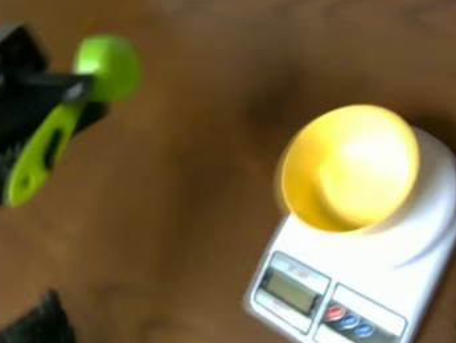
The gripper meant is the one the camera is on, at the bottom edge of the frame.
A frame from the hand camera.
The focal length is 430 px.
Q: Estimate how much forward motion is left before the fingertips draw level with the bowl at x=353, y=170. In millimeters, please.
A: 291
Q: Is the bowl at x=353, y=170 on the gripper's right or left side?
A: right
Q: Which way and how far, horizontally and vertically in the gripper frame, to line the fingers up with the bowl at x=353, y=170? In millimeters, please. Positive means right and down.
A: [92, 95]
